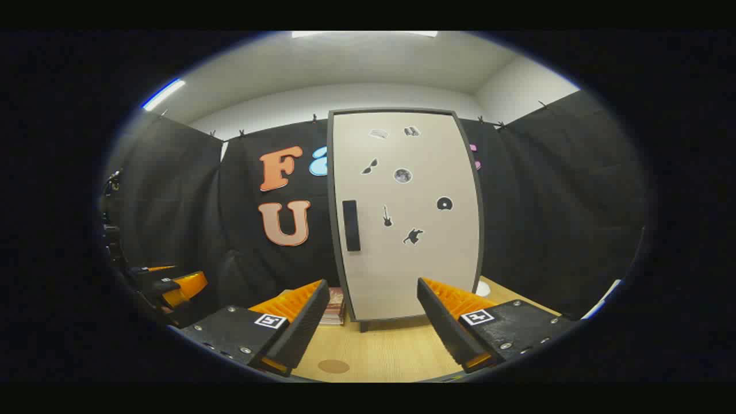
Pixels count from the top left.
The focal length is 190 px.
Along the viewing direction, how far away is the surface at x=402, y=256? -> Roughly 45.8 cm.
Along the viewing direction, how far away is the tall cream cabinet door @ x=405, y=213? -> Roughly 45.8 cm.
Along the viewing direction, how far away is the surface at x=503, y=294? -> Roughly 62.5 cm.
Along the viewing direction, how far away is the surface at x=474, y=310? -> Roughly 8.1 cm.
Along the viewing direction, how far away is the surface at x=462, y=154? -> Roughly 45.7 cm.
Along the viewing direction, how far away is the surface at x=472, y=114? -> Roughly 163.0 cm.
